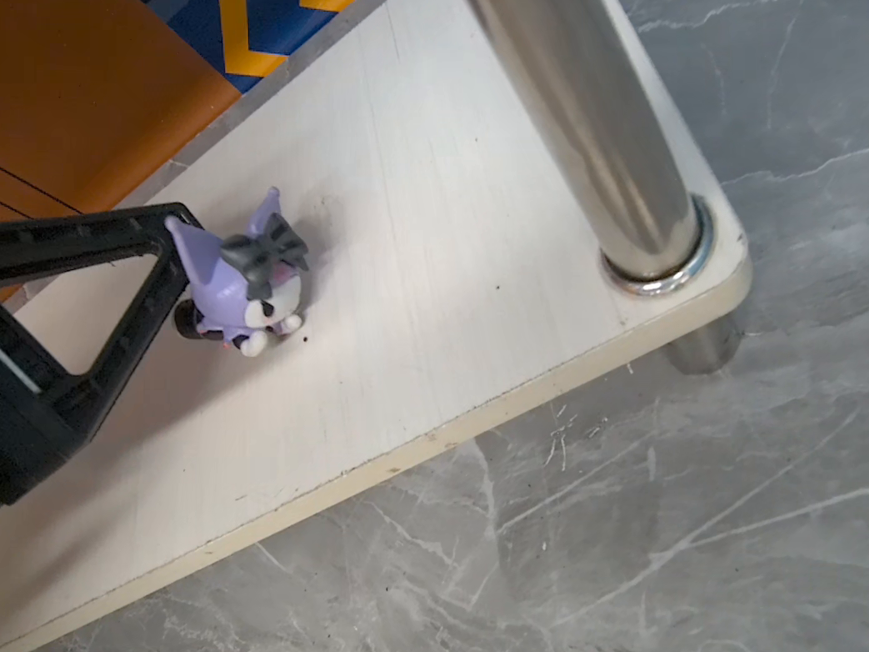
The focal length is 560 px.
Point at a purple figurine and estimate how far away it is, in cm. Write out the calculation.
Position in the image: (242, 304)
Edges: (188, 278), (307, 268)
Apparent size = √((307 − 188)² + (278 − 268)²) = 119 px
True size ≈ 4.2 cm
Distance from the camera = focal length × true size / apparent size = 560 × 4.2 / 119 = 19.8 cm
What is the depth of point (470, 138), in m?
0.20
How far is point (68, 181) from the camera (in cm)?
50.5
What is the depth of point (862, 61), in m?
0.21
